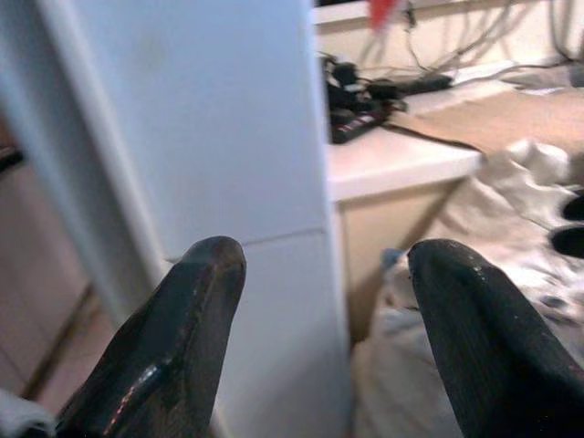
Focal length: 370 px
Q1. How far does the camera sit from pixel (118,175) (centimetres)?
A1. approx. 23.9 cm

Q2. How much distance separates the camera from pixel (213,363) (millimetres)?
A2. approx. 75 mm

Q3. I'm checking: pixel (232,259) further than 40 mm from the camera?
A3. yes

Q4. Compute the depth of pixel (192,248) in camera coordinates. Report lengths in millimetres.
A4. approx. 91 mm

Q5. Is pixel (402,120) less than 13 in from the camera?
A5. no

